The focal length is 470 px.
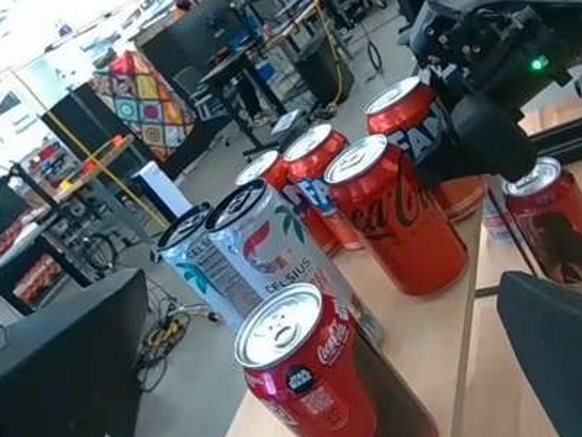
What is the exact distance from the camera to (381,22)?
537.3 cm

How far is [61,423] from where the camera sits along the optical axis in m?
0.073

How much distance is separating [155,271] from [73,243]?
68.2cm

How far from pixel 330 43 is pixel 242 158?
1.403 metres

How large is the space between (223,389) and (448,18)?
2.143 meters

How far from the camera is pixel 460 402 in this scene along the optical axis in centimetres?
30.0

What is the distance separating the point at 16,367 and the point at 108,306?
0.024 meters

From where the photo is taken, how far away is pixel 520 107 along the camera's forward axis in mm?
360

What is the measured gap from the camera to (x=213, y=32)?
168.51 inches

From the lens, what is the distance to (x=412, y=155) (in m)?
0.387

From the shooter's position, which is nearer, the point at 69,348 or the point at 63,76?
the point at 69,348

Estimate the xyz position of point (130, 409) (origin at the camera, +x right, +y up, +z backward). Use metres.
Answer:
(-0.844, -1.003, -2.476)

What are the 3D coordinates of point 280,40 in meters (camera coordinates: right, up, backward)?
(-0.103, 1.749, -4.594)

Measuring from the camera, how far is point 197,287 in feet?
1.176

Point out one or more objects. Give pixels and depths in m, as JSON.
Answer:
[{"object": "tall white can", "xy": [264, 253], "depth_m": 0.312}, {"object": "red can", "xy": [401, 211], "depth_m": 0.337}]

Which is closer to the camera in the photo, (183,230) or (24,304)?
(183,230)

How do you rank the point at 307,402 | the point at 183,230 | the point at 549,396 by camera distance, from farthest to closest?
the point at 183,230 > the point at 307,402 > the point at 549,396

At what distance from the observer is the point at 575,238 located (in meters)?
0.448
